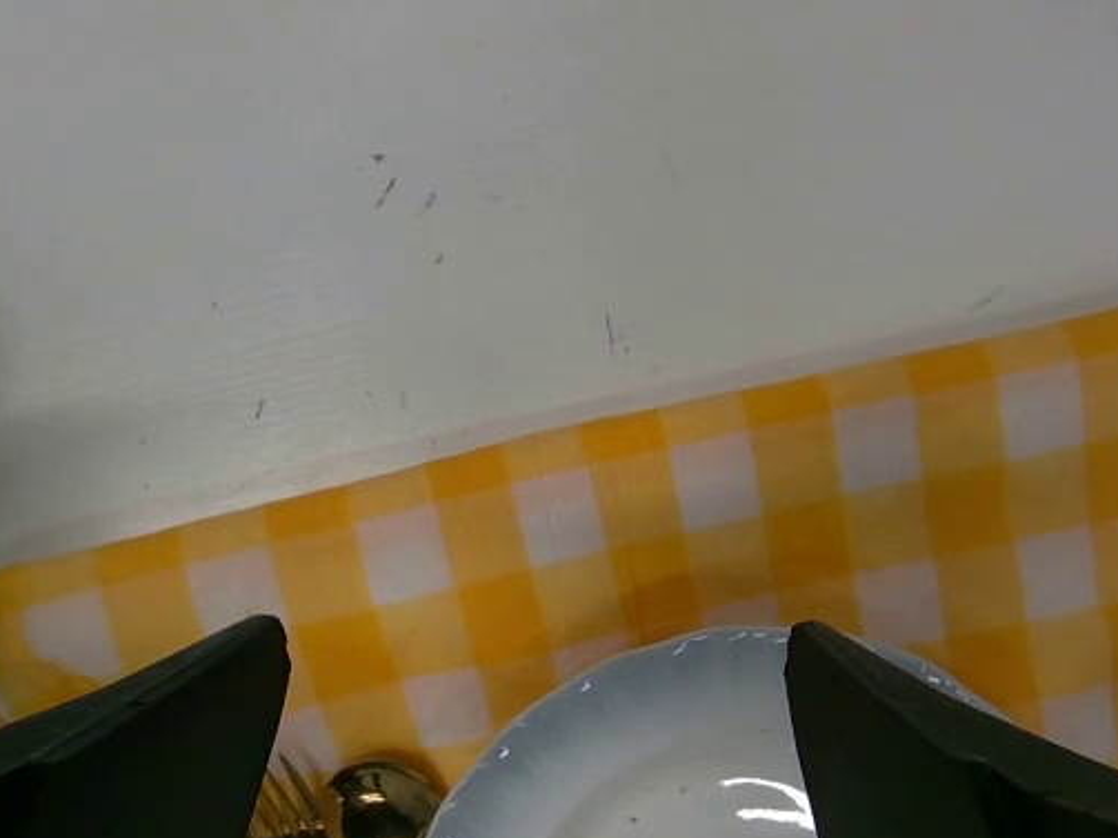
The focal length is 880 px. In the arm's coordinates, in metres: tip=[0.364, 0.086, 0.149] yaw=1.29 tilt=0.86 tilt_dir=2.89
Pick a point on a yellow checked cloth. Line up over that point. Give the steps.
Yellow checked cloth: at (1019, 510)
Spot straight below the gripper: (559, 587)
Error right in the picture ≈ 0.142 m
Error up in the picture ≈ 0.024 m
Picture right, in the arm's axes = (cos(yaw), sin(yaw)) = (cos(1.29), sin(1.29)) = (0.277, 0.961)
Picture up, in the arm's axes = (-sin(yaw), cos(yaw)) = (-0.961, 0.277)
Move = error right * picture right + error up * picture up = 0.142 * (0.277, 0.961) + 0.024 * (-0.961, 0.277) = (0.016, 0.143) m
Goal = tip + move = (0.364, 0.086) + (0.016, 0.143) = (0.380, 0.229) m
Length of the move = sqrt(0.016^2 + 0.143^2) = 0.144 m
Lined up before the move (within 0.02 m)? 0.144 >= 0.02, so no
